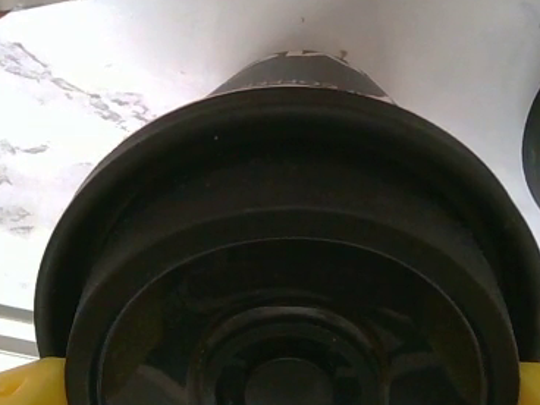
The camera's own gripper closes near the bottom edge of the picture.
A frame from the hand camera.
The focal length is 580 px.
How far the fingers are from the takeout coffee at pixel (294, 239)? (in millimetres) 31 mm
